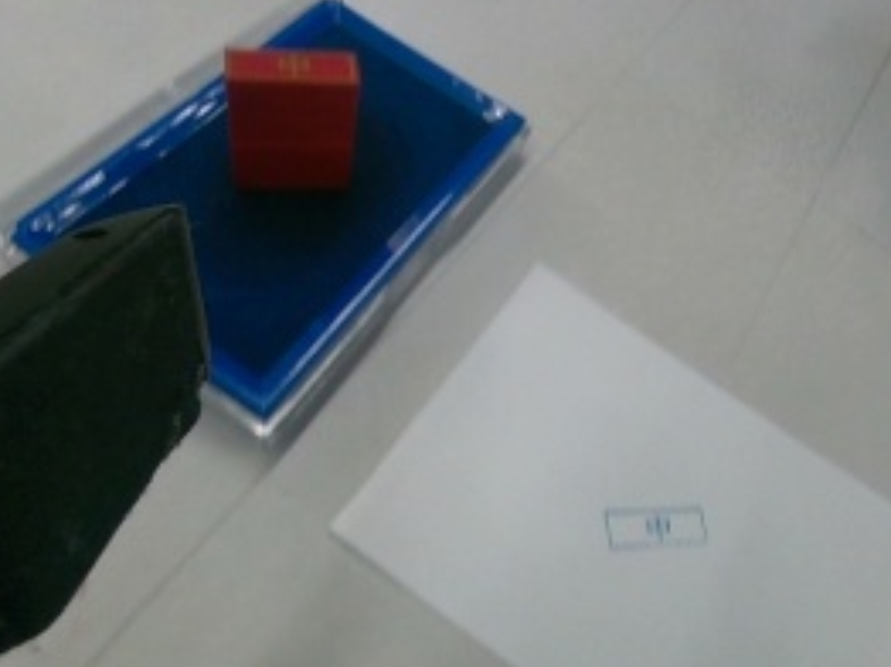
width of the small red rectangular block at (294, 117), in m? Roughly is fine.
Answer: ~0.03 metres
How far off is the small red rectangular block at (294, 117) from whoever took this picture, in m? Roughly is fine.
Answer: ~0.19 metres
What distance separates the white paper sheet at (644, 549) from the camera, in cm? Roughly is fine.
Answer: ~20 centimetres
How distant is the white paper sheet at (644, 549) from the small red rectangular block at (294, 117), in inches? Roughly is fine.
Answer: ~6 inches
